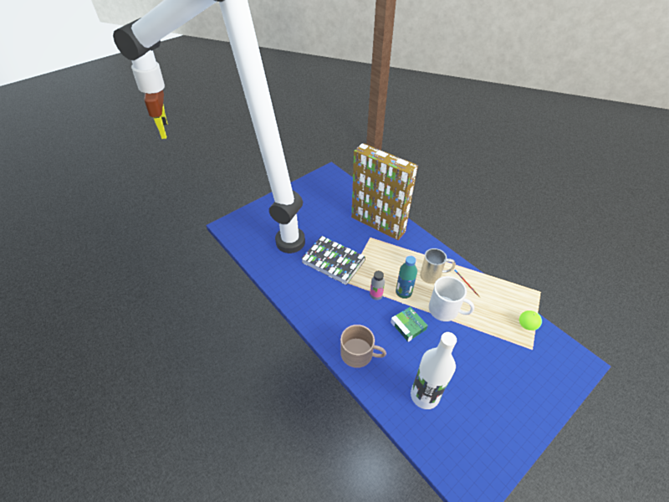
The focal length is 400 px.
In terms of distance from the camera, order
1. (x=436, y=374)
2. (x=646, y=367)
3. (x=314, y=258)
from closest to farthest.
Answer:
(x=436, y=374), (x=314, y=258), (x=646, y=367)

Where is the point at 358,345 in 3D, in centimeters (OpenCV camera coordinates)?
(6.9, 27.4, 115.9)

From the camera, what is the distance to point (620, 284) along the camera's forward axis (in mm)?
2281

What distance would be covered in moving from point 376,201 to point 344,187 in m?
0.289

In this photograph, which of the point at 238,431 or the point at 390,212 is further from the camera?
the point at 238,431

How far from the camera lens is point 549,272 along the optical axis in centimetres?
233.8

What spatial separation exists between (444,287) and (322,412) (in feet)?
3.068

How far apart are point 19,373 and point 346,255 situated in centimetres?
176.6

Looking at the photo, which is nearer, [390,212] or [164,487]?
[390,212]

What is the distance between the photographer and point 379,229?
4.786ft

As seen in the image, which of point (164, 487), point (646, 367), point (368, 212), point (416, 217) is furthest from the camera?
point (416, 217)

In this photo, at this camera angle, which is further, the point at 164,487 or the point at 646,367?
the point at 646,367

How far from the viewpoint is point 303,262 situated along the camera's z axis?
136.2 centimetres

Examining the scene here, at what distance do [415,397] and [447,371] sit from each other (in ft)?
0.595

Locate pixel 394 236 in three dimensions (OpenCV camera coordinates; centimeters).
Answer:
(21.3, -5.2, 143.2)

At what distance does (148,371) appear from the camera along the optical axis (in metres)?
1.945

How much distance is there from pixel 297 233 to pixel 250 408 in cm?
93.3

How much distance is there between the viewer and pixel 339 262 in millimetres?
1339

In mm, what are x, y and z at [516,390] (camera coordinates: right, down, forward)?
(487, 373, 1076)

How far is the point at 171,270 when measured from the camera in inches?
92.77

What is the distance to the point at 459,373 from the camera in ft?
3.633

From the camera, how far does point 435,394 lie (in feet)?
3.181

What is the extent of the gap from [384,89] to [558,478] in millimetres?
2342
